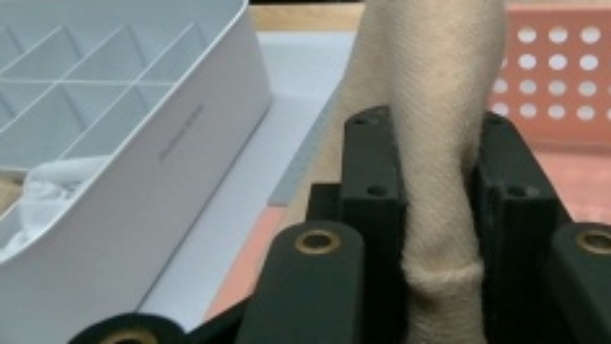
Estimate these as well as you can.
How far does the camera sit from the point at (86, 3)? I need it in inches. 17.2 in.
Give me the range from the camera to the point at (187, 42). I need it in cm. 40.0 cm.
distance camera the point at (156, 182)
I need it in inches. 11.6 in.
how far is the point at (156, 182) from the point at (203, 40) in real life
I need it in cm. 15.4 cm.
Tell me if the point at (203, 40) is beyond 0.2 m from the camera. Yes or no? Yes.
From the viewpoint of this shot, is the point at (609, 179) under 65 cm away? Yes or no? Yes.
